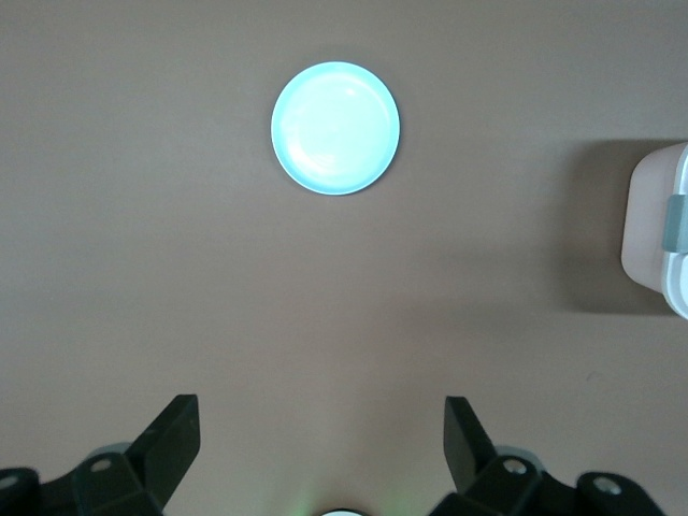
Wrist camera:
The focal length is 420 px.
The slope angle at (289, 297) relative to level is 0 degrees.
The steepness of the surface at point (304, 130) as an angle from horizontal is 1 degree.
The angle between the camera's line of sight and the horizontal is 81 degrees.
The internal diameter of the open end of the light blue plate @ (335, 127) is 0.17 meters.
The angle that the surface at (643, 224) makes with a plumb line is 8 degrees.
